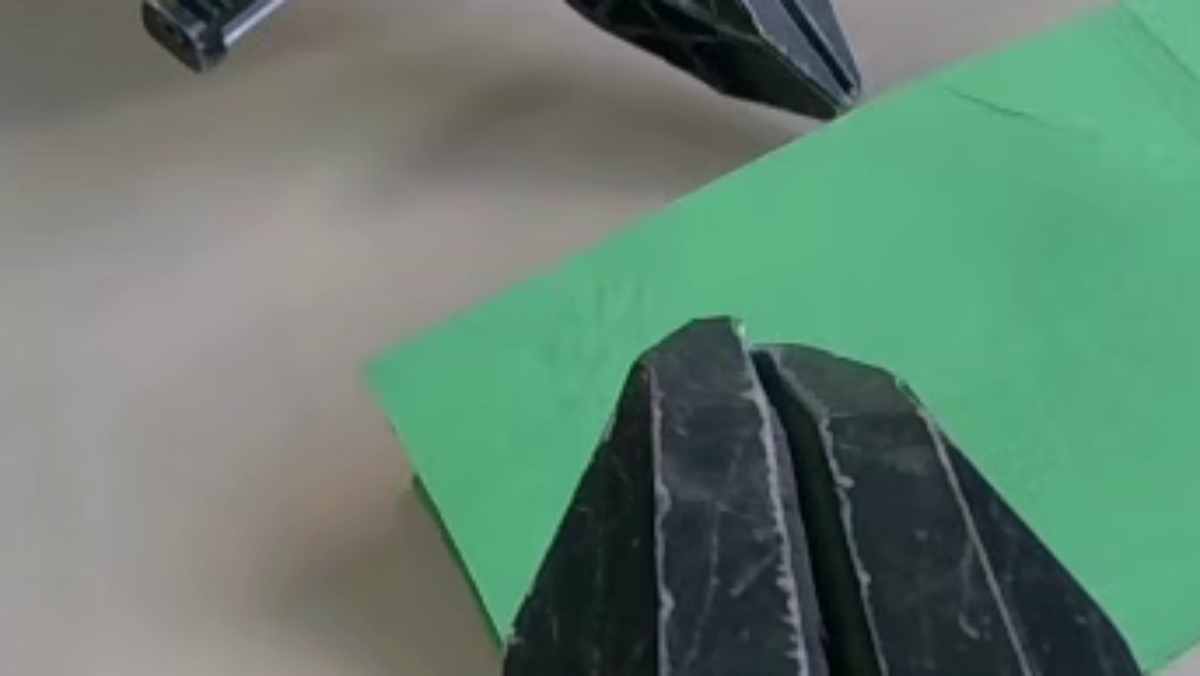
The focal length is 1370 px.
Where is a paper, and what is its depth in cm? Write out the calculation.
Position in the image: (1166, 246)
Endpoints: (884, 101), (1168, 655)
Size in pixels = sqrt((1168 - 884)**2 + (655 - 101)**2) = 623 px
Physical size ~ 7.5 cm
Depth = focal length * physical size / size in pixels = 1370 * 7.5 / 623 = 16.5 cm
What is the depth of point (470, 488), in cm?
15.4
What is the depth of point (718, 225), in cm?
16.6
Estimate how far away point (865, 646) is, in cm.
6.3
